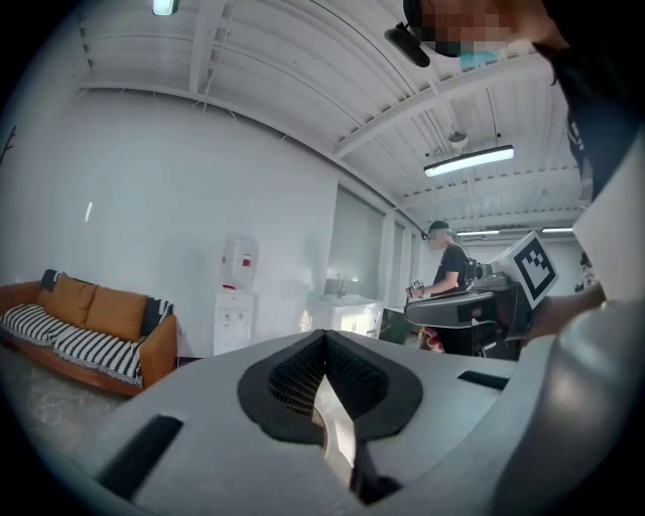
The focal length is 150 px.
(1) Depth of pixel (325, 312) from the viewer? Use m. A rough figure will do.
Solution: 1.63 meters
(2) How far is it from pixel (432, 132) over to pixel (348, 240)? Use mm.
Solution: 2014 millimeters
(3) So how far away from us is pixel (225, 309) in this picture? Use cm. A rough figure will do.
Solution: 105 centimeters
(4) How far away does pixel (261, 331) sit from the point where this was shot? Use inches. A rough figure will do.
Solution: 60 inches
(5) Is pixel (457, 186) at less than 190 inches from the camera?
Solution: Yes
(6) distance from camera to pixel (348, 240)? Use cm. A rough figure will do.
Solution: 257 centimeters
